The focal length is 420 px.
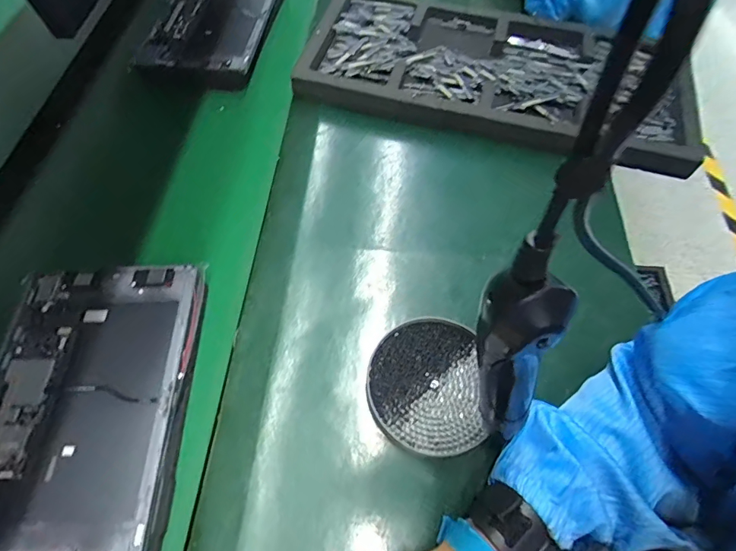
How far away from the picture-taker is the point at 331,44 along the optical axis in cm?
58.2

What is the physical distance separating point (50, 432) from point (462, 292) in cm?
37.8

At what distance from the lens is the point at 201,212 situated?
47.8 centimetres

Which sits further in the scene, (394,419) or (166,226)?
(166,226)

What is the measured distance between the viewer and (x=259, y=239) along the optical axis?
1.467ft

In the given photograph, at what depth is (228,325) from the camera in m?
0.404

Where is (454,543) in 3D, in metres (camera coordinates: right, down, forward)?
(0.058, 0.180, 0.293)

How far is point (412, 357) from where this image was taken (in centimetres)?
38.3

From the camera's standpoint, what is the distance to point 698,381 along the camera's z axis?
0.245m

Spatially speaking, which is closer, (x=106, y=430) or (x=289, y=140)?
(x=106, y=430)

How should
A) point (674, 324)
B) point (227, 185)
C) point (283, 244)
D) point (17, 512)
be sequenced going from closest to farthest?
point (674, 324) → point (17, 512) → point (283, 244) → point (227, 185)

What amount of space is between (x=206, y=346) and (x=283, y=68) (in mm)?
410

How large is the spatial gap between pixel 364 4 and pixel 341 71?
5.94 inches

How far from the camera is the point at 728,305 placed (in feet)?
0.805

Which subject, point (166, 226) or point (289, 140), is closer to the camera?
point (166, 226)

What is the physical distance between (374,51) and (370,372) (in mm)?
419

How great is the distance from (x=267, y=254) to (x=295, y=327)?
8.6cm

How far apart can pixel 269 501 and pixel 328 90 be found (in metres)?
0.448

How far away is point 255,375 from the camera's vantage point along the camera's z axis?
0.384 metres

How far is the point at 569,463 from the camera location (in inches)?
11.39

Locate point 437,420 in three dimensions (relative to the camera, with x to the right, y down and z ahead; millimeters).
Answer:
(58, 121, 361)

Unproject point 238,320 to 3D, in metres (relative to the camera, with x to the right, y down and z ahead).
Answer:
(-0.124, 0.042, 0.406)

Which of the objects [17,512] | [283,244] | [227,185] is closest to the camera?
[17,512]
